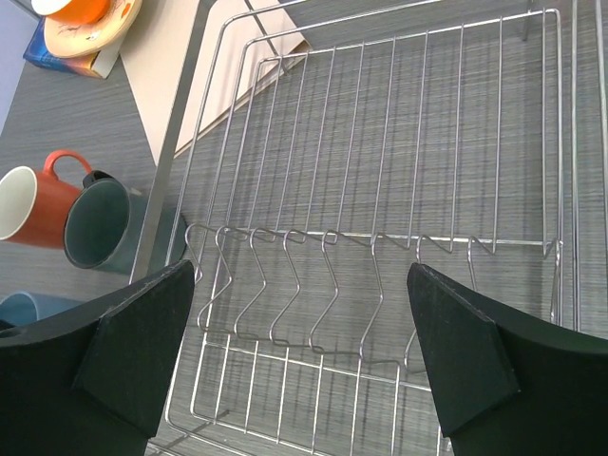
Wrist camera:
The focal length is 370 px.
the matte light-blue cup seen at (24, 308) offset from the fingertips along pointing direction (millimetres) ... 83
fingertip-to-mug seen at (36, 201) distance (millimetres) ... 356
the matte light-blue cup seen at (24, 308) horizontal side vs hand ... left
